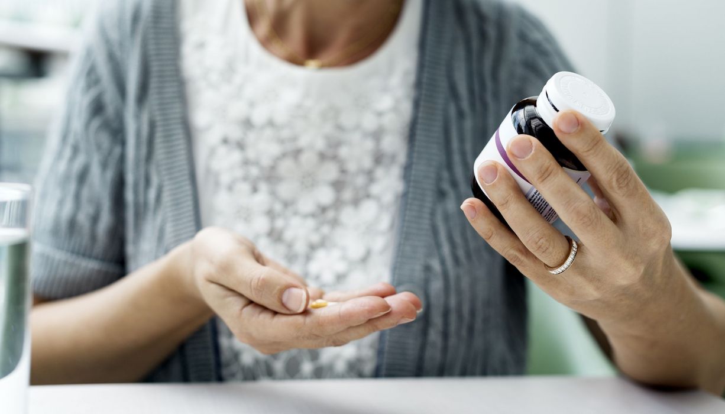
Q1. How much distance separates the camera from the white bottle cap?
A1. about 54 cm

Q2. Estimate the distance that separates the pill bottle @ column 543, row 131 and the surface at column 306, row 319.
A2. about 18 cm

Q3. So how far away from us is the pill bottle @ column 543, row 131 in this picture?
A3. about 54 cm

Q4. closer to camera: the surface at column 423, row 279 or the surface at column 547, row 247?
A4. the surface at column 547, row 247

